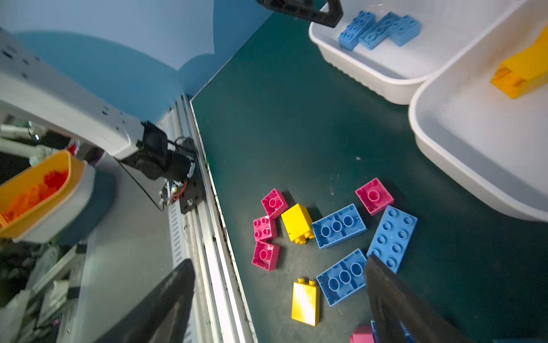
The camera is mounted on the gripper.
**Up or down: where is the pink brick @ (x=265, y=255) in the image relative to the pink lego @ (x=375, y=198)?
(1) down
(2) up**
1

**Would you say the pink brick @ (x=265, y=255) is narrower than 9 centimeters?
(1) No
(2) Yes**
2

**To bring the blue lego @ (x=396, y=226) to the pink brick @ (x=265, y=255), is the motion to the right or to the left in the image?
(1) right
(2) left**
2

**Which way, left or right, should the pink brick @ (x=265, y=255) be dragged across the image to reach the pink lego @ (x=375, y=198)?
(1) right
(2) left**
1

